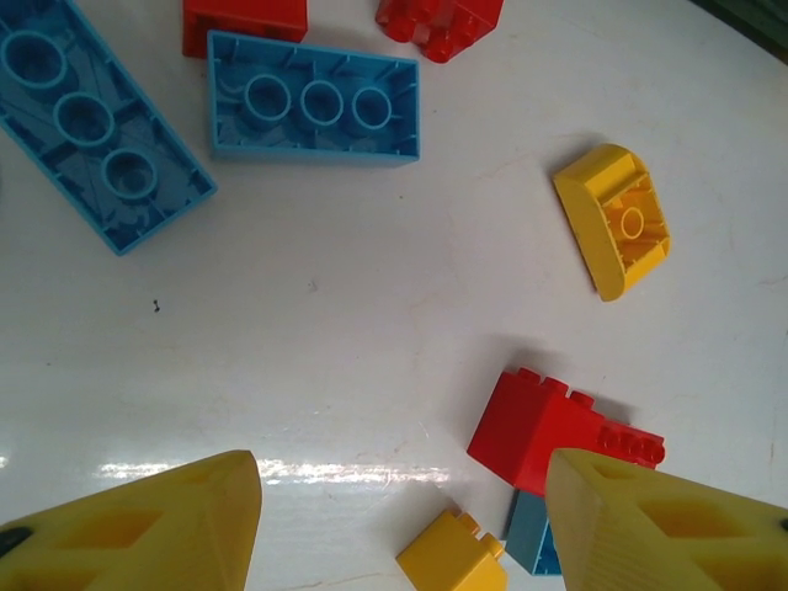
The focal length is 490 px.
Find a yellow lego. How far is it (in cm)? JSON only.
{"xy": [606, 190], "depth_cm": 19.8}
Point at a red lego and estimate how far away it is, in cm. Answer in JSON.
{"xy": [445, 27], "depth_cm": 16.2}
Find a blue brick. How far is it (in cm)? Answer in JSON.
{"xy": [75, 110], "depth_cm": 12.1}
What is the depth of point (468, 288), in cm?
19.7
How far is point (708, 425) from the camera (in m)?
0.27
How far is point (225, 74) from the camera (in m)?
0.14
